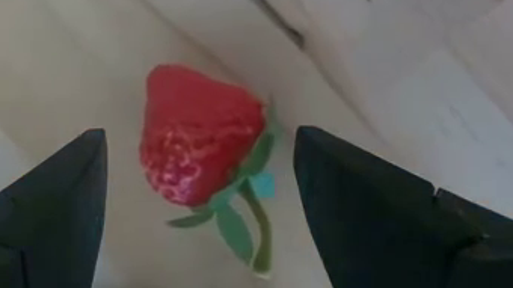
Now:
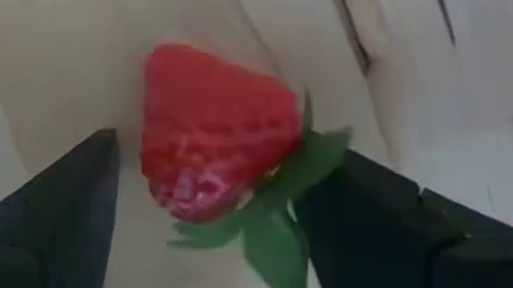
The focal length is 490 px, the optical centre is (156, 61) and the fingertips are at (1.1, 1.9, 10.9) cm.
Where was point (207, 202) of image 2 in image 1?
[189, 185]
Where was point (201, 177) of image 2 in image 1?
[183, 163]
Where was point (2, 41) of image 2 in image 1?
[12, 109]
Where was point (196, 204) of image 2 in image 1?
[181, 186]
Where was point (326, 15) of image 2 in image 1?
[255, 16]
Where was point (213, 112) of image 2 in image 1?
[190, 112]
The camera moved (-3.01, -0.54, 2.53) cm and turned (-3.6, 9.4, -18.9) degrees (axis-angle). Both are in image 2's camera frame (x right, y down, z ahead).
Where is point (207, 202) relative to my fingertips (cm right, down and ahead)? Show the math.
Match in image 1: (189, 185)
Lens distortion: small
Without the rotation = (189, 185) rotated by (3.6, -9.4, 18.9) degrees = (73, 145)
Disparity in x = 73 - 207 = -134 px
Pixels from centre = 73 - 156 = -83 px
Depth = (focal length · move right - pixels from centre · move ahead) / disparity = (490 · (-3.01) - (-83) · 2.53) / (-134) = (-1474.9 - (-209.99)) / (-134) = -1264.91 / (-134) = 9.4 cm
Right of the camera = (x - centre x) · depth / focal length = (207 - 156) · 9.4 / 490 = 1.0 cm
Down from the camera = (y - centre y) · depth / focal length = (202 - 61) · 9.4 / 490 = 2.7 cm
Offset = (right, down, depth) - fingertips = (1.0, 2.7, 9.4) - (1.1, 1.9, 10.9) = (-0.1, 0.8, -1.5) cm
If I closed now, would that point be between the fingertips? yes
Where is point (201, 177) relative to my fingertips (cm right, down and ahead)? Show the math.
Match in image 1: (183, 163)
Lens distortion: small
Without the rotation = (183, 163) rotated by (3.6, -9.4, 18.9) degrees = (74, 123)
Disparity in x = 74 - 201 = -127 px
Pixels from centre = 74 - 156 = -82 px
Depth = (focal length · move right - pixels from centre · move ahead) / disparity = (490 · (-3.01) - (-82) · 2.53) / (-127) = (-1474.9 - (-207.46)) / (-127) = -1267.44 / (-127) = 10.0 cm
Right of the camera = (x - centre x) · depth / focal length = (201 - 156) · 10.0 / 490 = 0.9 cm
Down from the camera = (y - centre y) · depth / focal length = (177 - 61) · 10.0 / 490 = 2.4 cm
Offset = (right, down, depth) - fingertips = (0.9, 2.4, 10.0) - (1.1, 1.9, 10.9) = (-0.2, 0.5, -0.9) cm
If I closed now, would that point be between the fingertips? yes
